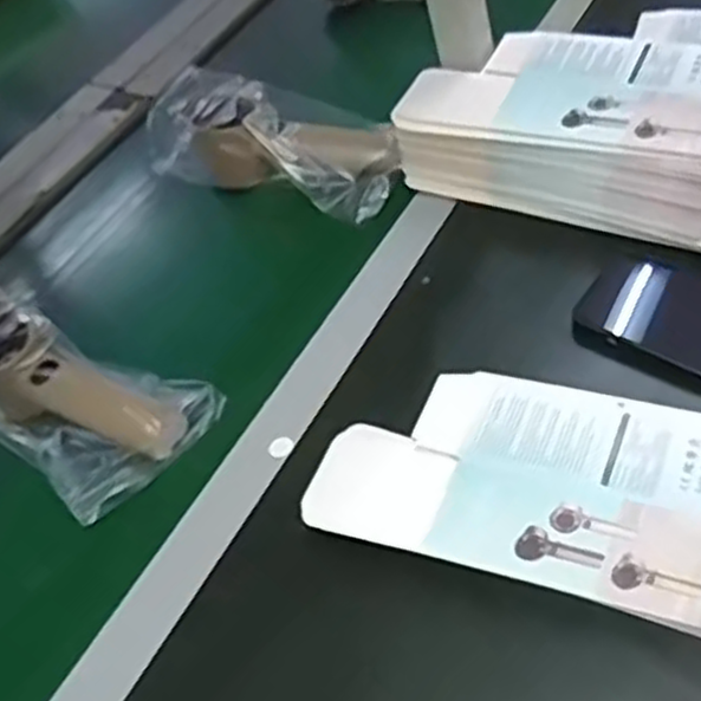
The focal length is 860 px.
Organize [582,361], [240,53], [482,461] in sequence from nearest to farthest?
[482,461], [582,361], [240,53]

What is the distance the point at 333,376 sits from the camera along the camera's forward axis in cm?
55.8

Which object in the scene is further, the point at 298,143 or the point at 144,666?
the point at 298,143

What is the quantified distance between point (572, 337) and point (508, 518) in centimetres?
16.3

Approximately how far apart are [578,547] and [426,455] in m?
0.104

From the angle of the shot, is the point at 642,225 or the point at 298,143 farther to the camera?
the point at 298,143

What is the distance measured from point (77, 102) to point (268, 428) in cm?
45.6

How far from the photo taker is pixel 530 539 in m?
0.416

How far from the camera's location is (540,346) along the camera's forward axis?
0.553 metres

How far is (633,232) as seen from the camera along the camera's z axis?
573 millimetres

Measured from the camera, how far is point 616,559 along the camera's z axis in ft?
1.302

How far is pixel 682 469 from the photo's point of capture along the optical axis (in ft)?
1.385

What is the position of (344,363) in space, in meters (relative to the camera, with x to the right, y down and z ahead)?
(-0.001, 0.010, 0.562)

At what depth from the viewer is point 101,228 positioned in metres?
0.773

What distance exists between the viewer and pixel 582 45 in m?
0.627

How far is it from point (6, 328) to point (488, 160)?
0.329 metres

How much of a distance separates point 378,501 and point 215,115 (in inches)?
14.53

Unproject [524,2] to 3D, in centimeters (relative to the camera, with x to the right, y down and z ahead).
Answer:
(22.1, -42.6, 109.5)

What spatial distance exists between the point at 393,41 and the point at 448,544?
60.1cm

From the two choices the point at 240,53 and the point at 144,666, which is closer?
the point at 144,666

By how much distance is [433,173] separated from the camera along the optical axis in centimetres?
64.7

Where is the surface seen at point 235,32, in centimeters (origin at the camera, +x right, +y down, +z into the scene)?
(-10.2, -30.4, 91.2)

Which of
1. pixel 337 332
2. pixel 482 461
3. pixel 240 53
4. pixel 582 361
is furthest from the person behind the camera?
pixel 240 53
